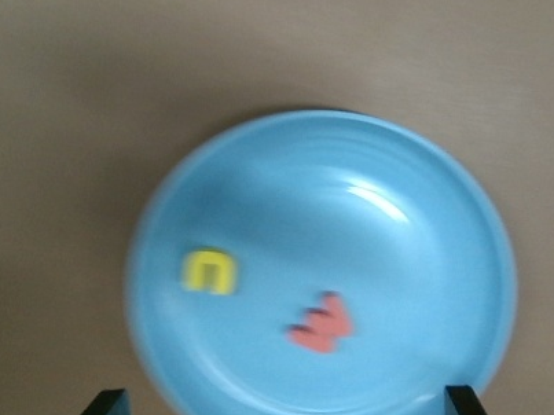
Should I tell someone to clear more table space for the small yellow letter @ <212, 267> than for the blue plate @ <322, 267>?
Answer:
no
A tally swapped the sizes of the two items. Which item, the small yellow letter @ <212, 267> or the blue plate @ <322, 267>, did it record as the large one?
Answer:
the small yellow letter
